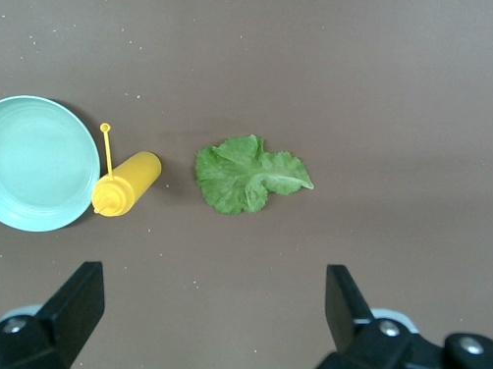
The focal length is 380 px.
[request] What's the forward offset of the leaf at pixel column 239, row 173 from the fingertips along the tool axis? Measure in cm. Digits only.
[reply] 38.3
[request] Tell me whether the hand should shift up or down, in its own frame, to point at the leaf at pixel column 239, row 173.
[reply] down
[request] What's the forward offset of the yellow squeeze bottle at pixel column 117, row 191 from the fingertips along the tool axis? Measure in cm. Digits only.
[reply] 24.4
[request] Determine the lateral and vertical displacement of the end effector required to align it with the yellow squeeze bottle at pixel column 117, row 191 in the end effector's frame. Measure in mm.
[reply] 122 to the left, 29 down
